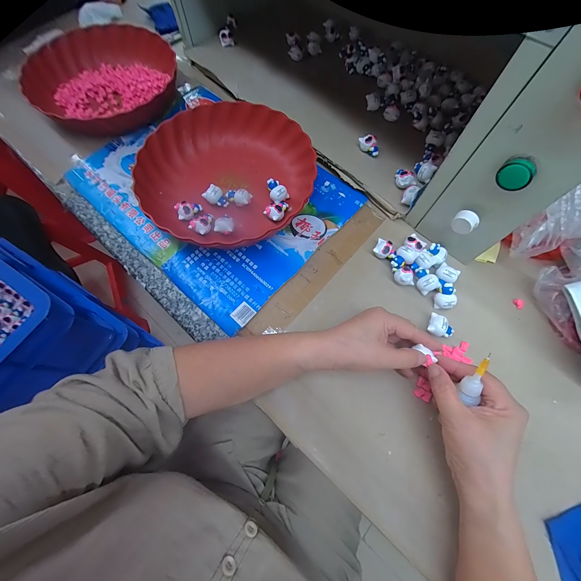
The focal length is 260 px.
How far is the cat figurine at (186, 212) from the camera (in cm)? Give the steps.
Edges: (173, 207), (202, 207)
Real span ≈ 4.1 cm
Apparent span = 202 − 173 = 29 px
Distance = focal length × real span / apparent span = 260 × 4.1 / 29 = 36.8 cm
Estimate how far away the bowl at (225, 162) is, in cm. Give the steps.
Edges: (131, 172), (317, 172)
Real span ≈ 27.1 cm
Apparent span = 317 − 131 = 186 px
Distance = focal length × real span / apparent span = 260 × 27.1 / 186 = 37.9 cm
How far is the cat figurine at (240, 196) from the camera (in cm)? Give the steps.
Edges: (225, 196), (252, 196)
Real span ≈ 4.0 cm
Apparent span = 252 − 225 = 27 px
Distance = focal length × real span / apparent span = 260 × 4.0 / 27 = 38.5 cm
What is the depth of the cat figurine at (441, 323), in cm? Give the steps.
Edges: (428, 321), (453, 331)
Real span ≈ 3.3 cm
Apparent span = √((453 − 428)² + (331 − 321)²) = 27 px
Distance = focal length × real span / apparent span = 260 × 3.3 / 27 = 31.8 cm
